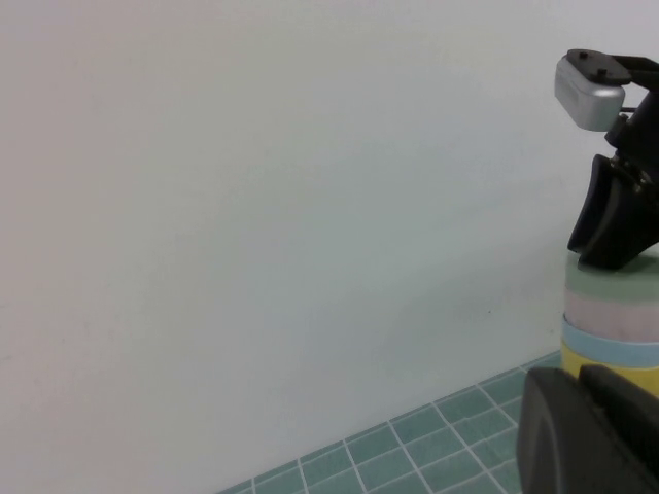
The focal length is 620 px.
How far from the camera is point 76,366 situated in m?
0.591

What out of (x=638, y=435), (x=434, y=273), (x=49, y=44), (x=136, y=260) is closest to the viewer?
(x=638, y=435)

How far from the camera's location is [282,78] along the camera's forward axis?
56.1 cm

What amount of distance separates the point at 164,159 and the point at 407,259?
0.825ft

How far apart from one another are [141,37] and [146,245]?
0.180m

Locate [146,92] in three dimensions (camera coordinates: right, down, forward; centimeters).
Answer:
(-15.9, -13.9, 54.3)

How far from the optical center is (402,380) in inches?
25.88

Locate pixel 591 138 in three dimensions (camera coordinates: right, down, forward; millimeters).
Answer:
(260, -116, 632)

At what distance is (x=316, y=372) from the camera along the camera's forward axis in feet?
2.093

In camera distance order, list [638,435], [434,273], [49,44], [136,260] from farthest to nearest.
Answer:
[434,273]
[136,260]
[49,44]
[638,435]

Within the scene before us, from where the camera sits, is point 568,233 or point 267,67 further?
point 568,233

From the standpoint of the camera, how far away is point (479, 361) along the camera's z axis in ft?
2.196

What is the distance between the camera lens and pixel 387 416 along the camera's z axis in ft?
2.182

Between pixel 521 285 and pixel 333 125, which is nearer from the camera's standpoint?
pixel 333 125

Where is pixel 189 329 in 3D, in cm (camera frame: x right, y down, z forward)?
(-13.6, 7.3, 60.3)

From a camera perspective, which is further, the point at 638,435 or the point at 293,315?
the point at 293,315

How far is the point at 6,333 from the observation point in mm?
571

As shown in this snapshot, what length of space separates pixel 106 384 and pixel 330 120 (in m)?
0.327

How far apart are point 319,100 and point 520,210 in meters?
0.233

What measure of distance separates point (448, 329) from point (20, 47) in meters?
0.471

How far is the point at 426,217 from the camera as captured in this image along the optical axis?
62.0cm

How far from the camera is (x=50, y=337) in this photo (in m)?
0.579

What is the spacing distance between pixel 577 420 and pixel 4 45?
1.814 ft
